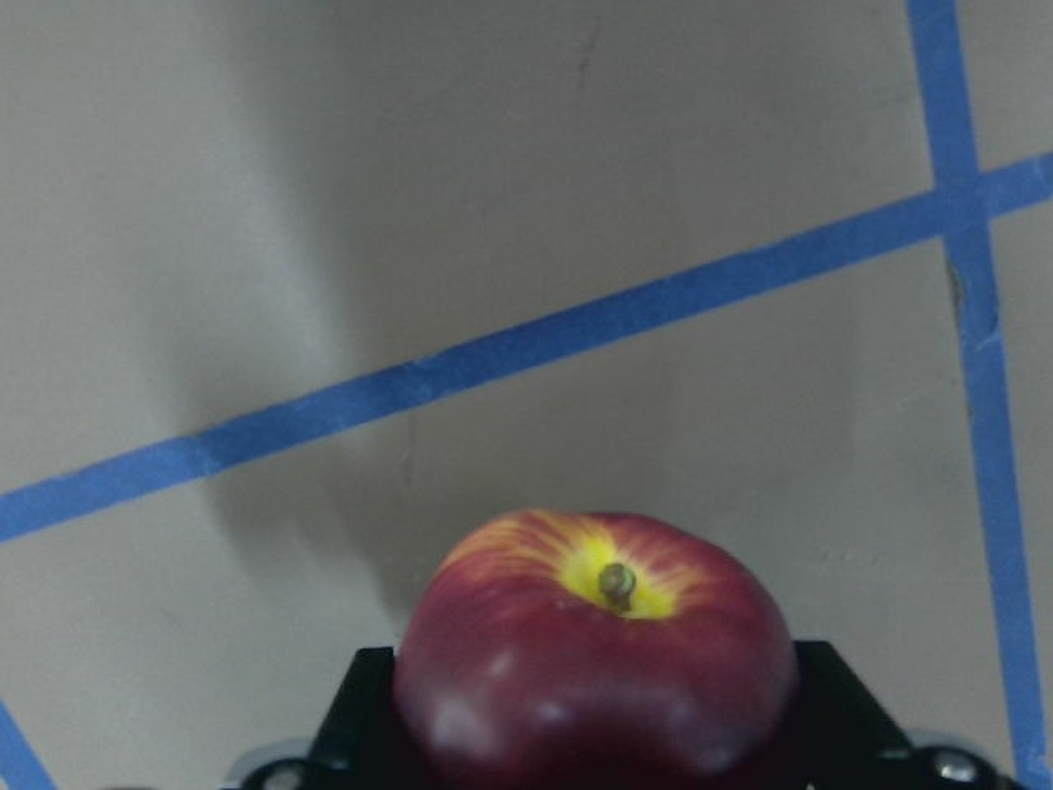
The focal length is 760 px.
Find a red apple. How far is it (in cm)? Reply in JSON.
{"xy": [583, 650], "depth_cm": 11.7}
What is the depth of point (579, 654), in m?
0.12
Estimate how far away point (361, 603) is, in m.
0.17
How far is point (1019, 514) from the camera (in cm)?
18.3
